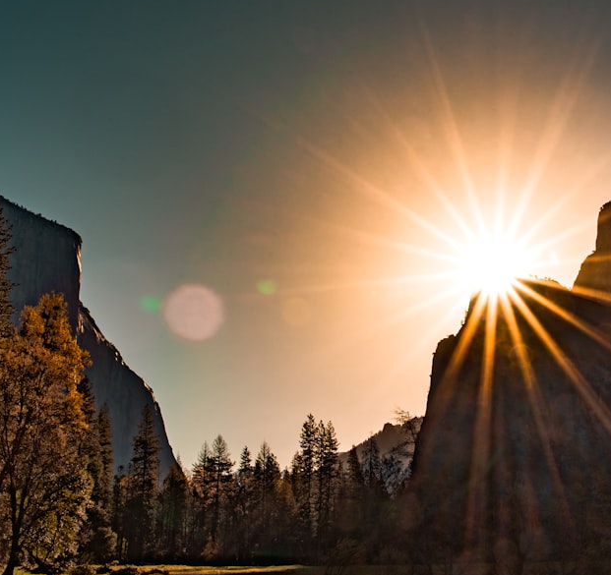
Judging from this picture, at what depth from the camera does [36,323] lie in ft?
151

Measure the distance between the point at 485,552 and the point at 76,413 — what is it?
117 ft

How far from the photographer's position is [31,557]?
47749mm

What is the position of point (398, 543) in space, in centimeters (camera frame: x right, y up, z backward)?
(896, -2440, -7554)

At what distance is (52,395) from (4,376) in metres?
2.73

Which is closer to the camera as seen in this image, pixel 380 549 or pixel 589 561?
pixel 589 561

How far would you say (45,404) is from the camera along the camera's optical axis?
44593 mm

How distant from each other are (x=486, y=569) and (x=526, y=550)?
1083 inches

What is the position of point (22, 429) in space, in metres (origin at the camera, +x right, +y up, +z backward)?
(-15.50, -7.77, -44.51)

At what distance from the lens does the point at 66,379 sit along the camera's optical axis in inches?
1823

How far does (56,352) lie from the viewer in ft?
152

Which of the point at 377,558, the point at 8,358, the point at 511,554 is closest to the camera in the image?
the point at 8,358

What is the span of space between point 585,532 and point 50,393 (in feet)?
166

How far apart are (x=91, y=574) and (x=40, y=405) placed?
1418 cm

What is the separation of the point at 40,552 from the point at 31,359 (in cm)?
1170

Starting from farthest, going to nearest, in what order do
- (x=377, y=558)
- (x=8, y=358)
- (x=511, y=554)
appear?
(x=377, y=558)
(x=511, y=554)
(x=8, y=358)

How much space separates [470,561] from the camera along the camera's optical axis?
185 feet

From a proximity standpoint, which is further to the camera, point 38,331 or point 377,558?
point 377,558

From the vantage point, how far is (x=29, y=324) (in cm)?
4592

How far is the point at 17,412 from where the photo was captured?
148 feet

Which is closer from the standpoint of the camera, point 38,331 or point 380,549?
point 38,331

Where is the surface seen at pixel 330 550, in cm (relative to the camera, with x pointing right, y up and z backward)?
(165, -1733, -5228)

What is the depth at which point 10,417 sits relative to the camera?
45.1 m
